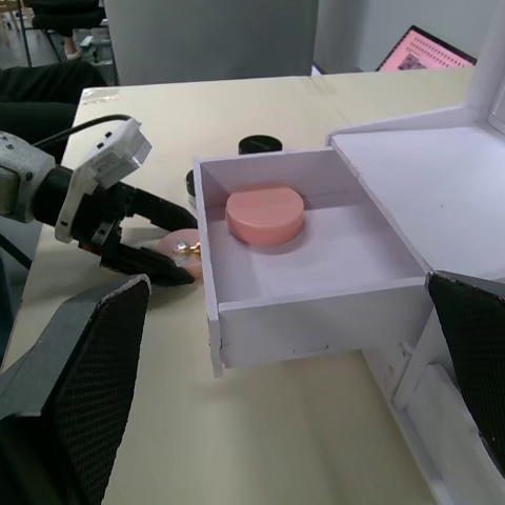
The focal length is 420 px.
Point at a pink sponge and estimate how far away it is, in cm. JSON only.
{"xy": [266, 215], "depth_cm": 27.1}
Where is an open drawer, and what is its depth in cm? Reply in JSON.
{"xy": [310, 276], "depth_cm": 24.8}
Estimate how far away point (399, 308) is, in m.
0.195
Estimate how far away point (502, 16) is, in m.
0.274
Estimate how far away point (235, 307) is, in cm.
17.0
